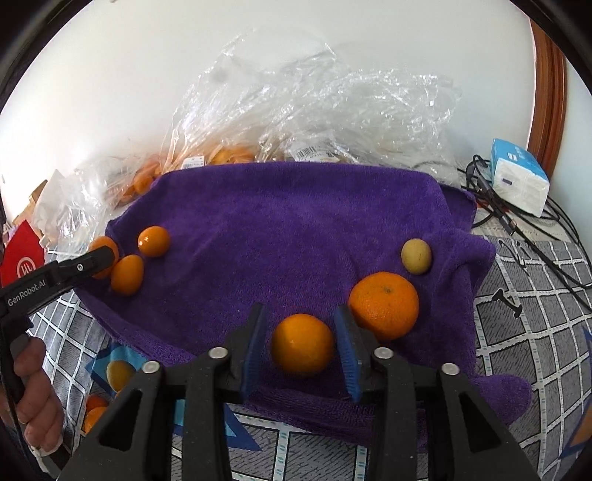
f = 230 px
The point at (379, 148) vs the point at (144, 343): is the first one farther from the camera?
Yes
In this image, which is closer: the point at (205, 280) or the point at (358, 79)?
Should be the point at (205, 280).
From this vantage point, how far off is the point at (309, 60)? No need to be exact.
I'd estimate 244 mm.
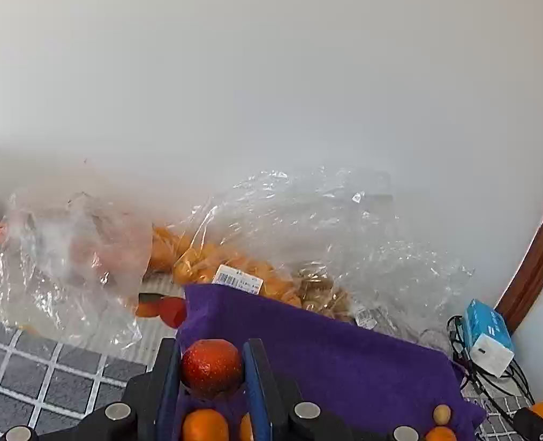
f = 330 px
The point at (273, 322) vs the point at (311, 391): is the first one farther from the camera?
Yes
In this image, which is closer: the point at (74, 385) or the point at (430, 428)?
Should be the point at (74, 385).
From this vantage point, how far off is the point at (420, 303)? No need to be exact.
I'd estimate 478 mm.
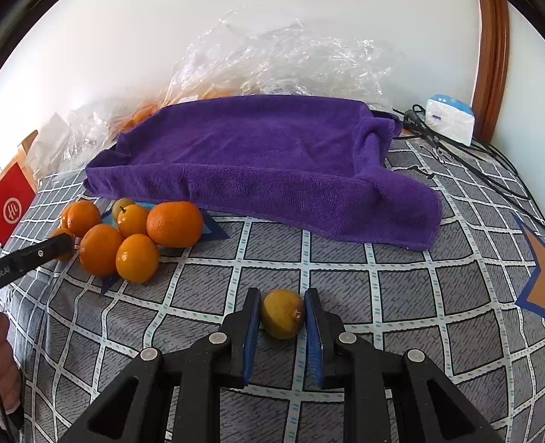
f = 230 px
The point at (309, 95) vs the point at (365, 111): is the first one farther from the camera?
Yes
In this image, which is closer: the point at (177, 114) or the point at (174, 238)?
Should be the point at (174, 238).
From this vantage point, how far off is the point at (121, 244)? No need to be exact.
I'd estimate 142 mm.
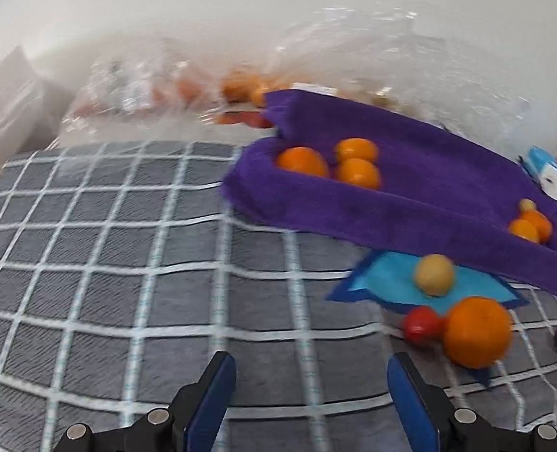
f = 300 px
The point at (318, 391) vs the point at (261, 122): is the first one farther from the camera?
No
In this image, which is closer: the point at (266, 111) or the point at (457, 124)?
Should be the point at (266, 111).
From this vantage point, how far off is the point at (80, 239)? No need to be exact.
I'd estimate 170 mm.
